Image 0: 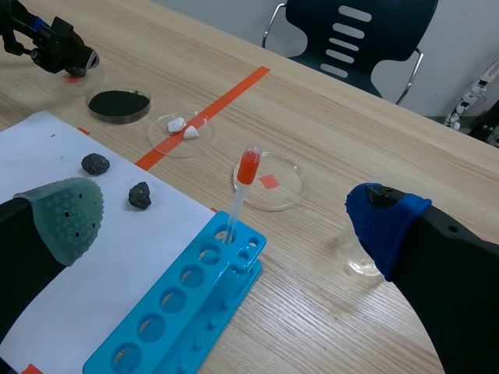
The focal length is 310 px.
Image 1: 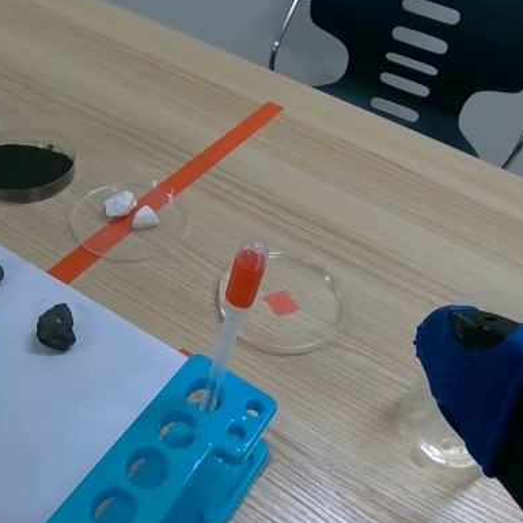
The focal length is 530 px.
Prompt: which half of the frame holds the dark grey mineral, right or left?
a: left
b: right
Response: a: left

